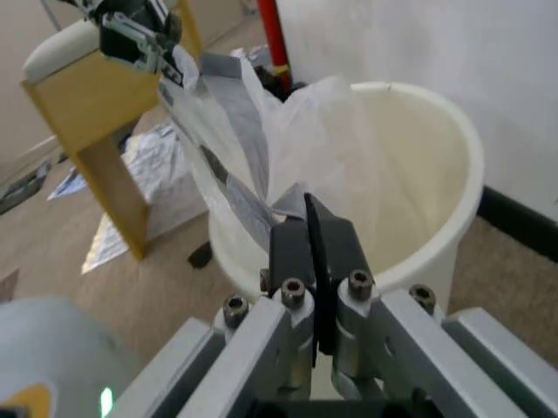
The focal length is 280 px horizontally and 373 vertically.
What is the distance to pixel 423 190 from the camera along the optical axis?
32.0 centimetres
